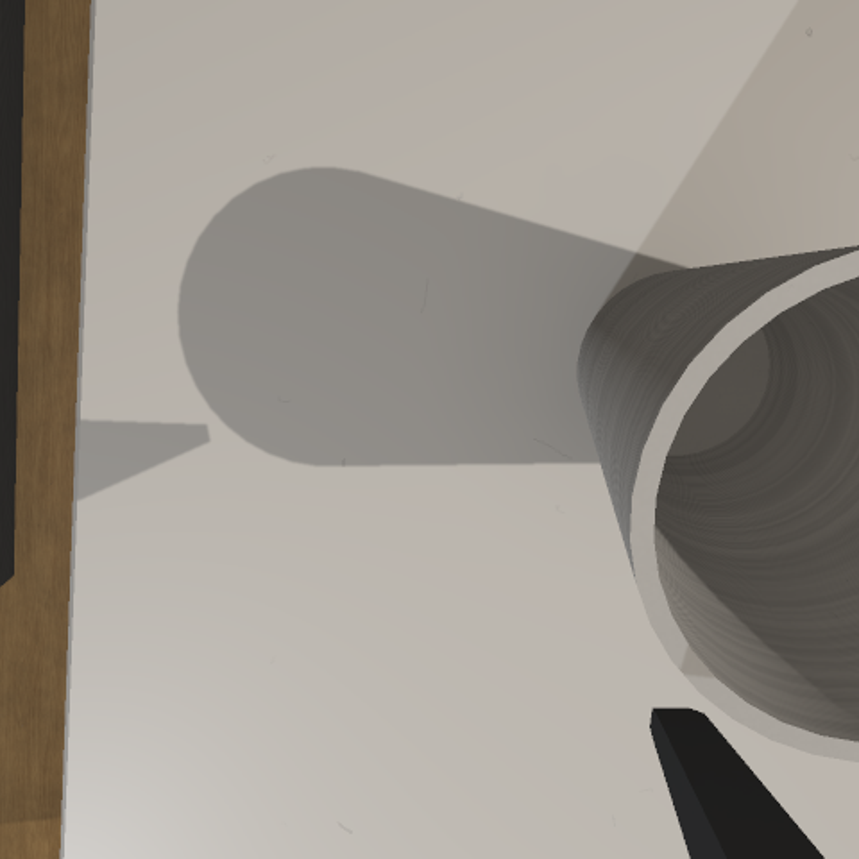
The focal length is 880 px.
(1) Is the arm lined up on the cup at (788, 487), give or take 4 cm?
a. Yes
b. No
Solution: b
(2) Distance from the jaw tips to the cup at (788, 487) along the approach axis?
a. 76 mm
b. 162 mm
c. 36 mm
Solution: a
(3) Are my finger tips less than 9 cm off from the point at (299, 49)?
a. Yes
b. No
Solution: b
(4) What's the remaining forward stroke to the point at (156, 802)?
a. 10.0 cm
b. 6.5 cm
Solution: a
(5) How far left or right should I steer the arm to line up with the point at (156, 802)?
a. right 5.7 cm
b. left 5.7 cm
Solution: b
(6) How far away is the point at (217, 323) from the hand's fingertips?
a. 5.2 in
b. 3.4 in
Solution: a
